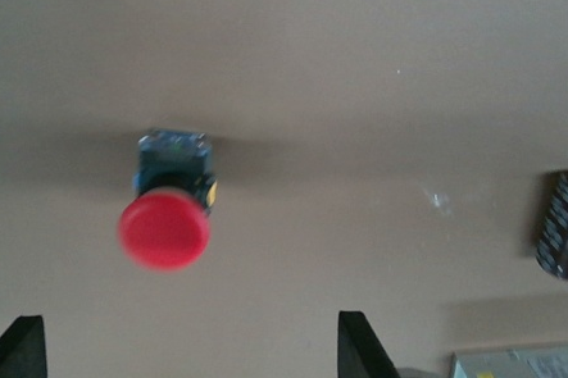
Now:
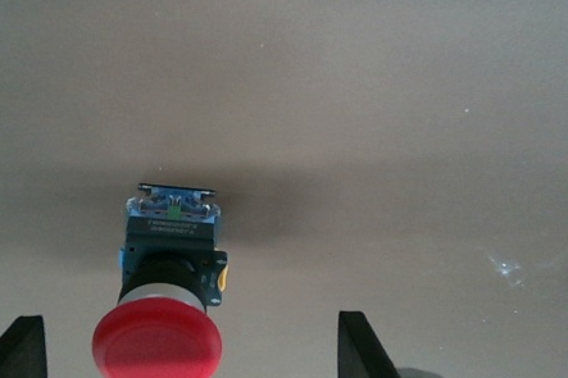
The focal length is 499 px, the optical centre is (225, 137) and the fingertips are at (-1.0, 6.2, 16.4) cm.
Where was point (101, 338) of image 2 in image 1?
[125, 219]
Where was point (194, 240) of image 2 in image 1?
[190, 166]
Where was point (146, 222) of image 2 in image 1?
[154, 154]
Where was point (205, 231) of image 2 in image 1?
[198, 161]
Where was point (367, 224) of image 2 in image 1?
[325, 163]
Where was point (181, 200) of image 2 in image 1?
[181, 140]
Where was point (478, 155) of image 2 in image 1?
[410, 107]
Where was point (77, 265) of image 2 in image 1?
[100, 196]
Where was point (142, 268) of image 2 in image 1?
[152, 182]
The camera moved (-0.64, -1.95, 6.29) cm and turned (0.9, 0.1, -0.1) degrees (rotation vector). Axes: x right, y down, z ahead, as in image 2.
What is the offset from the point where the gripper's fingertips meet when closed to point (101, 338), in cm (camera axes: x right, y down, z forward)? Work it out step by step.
Match in image 1: (125, 219)
Lens distortion: small
Corrected for the turn = (125, 219) rotated by (-0.9, -0.1, 0.1) degrees = (124, 227)
Disparity in y = 227 − 338 = -111 px
Pixels from centre = 227 − 137 = 90 px
Depth = (focal length × move down − pixels from centre × move ahead) / disparity = (499 × (-1.95) − 90 × 6.29) / (-111) = (-973.05 − 566.1) / (-111) = -1539.15 / (-111) = 13.9 cm
Right of the camera = (x − centre x) × depth / focal length = (101 − 225) × 13.9 / 499 = -3.5 cm
Down from the camera = (y − centre y) × depth / focal length = (338 − 137) × 13.9 / 499 = 5.6 cm
From the fingertips = (right, down, depth) − fingertips = (-3.5, 5.6, 13.9) − (-1.0, 6.2, 16.4) = (-2.5, -0.6, -2.5) cm
Is that point where the fingertips would close? maybe
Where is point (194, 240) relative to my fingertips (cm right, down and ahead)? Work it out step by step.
Match in image 1: (190, 166)
Lens distortion: small
Corrected for the turn = (190, 166) rotated by (-0.9, -0.1, 0.1) degrees = (189, 174)
Disparity in y = 174 − 240 = -66 px
Pixels from centre = 174 − 137 = 37 px
Depth = (focal length × move down − pixels from centre × move ahead) / disparity = (499 × (-1.95) − 37 × 6.29) / (-66) = (-973.05 − 232.73) / (-66) = -1205.78 / (-66) = 18.3 cm
Right of the camera = (x − centre x) × depth / focal length = (194 − 225) × 18.3 / 499 = -1.1 cm
Down from the camera = (y − centre y) × depth / focal length = (240 − 137) × 18.3 / 499 = 3.8 cm
From the fingertips = (right, down, depth) − fingertips = (-1.1, 3.8, 18.3) − (-1.0, 6.2, 16.4) = (-0.1, -2.4, 1.9) cm
Is that point where the fingertips would close? no
